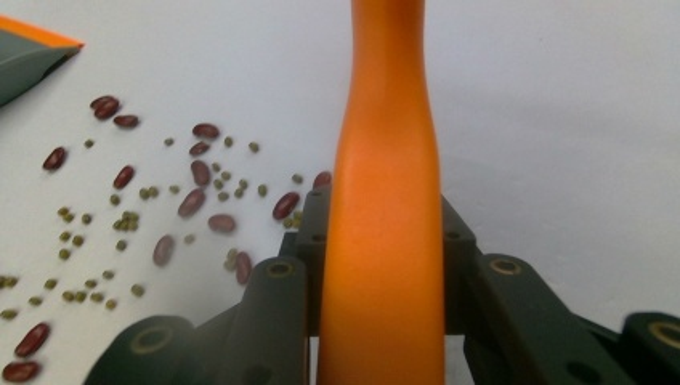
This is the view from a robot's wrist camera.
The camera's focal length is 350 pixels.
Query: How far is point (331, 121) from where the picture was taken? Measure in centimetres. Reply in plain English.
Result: The depth is 19.1 cm.
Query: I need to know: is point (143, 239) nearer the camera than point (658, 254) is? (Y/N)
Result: N
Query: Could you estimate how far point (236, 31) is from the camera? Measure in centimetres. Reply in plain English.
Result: Looks like 24.2 cm.
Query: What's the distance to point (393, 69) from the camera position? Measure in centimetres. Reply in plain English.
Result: About 8.0 cm.
